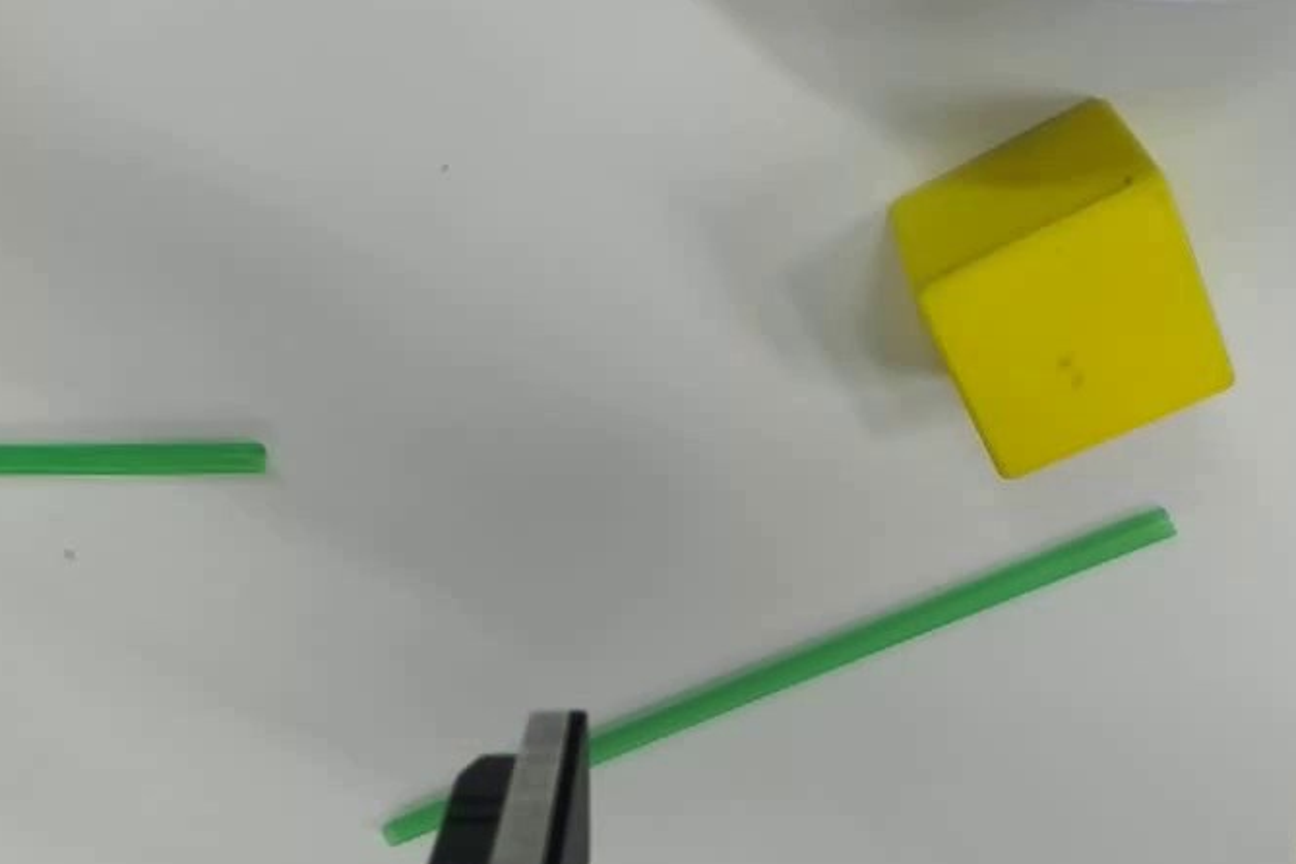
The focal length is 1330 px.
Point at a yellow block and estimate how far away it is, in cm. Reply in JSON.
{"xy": [1056, 283], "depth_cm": 25.7}
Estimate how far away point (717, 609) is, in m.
0.364
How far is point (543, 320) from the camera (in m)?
0.316
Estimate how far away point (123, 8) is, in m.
0.278
